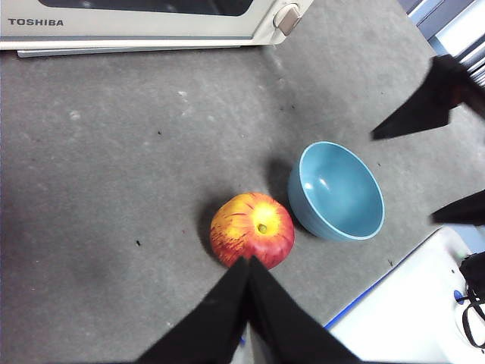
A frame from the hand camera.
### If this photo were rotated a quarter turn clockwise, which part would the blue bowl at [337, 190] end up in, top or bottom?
bottom

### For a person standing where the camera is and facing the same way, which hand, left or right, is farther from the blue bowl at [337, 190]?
left

